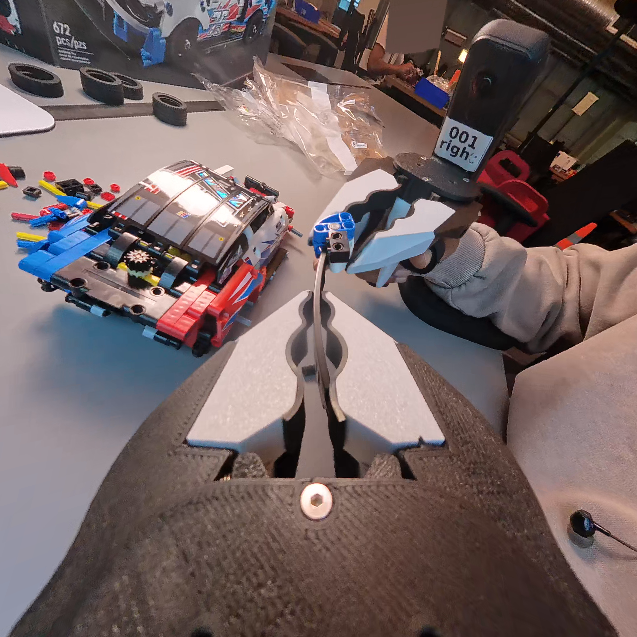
Q: Depth to the surface at (x=329, y=264), please. [centimetres] Number only.
A: 14.7
Q: how far away is the surface at (x=543, y=13) from the camera in this shot
[centimetres] Number only.
A: 400.8
Q: Which would the camera see as farther away: the surface at (x=430, y=418) or the surface at (x=203, y=59)?
A: surface at (x=203, y=59)
Q: farther from camera: the surface at (x=621, y=533) than the surface at (x=459, y=20)?
A: No
Q: The surface at (x=211, y=341): less than 7.6 centimeters from camera?
A: No
